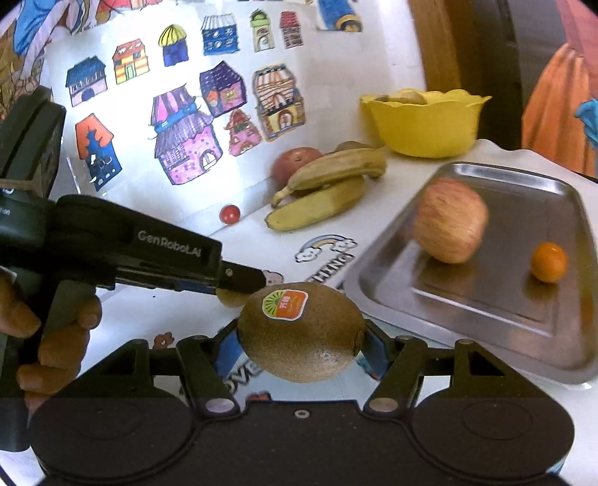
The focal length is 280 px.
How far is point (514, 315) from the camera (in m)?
0.154
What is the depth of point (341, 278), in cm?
23.2
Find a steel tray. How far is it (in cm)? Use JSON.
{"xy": [523, 299], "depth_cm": 16.1}
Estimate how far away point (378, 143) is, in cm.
51.2
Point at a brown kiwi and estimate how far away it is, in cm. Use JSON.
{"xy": [302, 333], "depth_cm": 10.7}
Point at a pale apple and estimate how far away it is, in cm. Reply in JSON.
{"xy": [450, 221], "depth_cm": 17.8}
